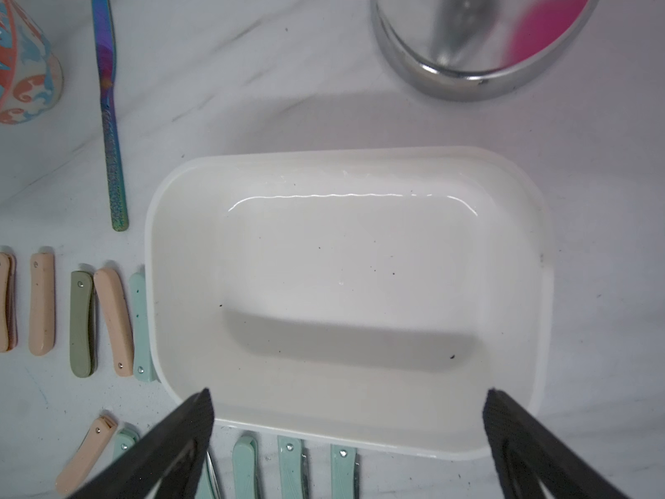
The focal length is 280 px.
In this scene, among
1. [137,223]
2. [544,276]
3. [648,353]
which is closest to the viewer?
[544,276]

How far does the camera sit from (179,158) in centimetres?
25.5

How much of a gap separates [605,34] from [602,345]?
19.7 centimetres

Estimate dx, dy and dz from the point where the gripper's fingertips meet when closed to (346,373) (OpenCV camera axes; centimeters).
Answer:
(0.6, 4.3, 13.2)

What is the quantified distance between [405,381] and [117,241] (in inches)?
11.18

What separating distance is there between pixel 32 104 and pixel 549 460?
40.7 cm

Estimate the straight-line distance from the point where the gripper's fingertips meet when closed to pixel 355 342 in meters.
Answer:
0.135

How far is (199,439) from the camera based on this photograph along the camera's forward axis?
91mm

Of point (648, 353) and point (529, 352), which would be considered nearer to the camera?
point (529, 352)

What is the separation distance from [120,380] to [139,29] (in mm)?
303

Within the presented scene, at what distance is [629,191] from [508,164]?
0.119m

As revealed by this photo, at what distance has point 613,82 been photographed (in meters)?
0.177

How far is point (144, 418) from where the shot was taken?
280 mm

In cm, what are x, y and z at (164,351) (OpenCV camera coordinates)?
(-11.6, 6.6, 20.1)

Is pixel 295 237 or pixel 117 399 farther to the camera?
pixel 117 399

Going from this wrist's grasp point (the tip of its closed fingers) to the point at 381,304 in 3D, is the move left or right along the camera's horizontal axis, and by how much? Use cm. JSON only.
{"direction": "right", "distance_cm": 3.3}

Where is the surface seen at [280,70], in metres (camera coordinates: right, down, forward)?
(-0.042, -0.136, 0.230)

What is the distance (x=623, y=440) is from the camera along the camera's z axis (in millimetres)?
188

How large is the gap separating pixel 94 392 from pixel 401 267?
0.324 m

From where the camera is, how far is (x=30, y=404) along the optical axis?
31.3 centimetres

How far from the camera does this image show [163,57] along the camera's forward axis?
252 mm

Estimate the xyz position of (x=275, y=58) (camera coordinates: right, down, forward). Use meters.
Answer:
(-0.046, -0.145, 0.231)

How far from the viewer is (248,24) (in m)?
0.234

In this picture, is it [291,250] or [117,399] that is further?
[117,399]

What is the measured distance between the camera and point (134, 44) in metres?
0.257

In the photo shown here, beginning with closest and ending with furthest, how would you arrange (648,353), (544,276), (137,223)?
(544,276), (648,353), (137,223)

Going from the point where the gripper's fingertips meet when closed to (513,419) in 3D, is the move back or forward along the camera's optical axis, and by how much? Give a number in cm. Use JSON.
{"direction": "back", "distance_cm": 1.8}
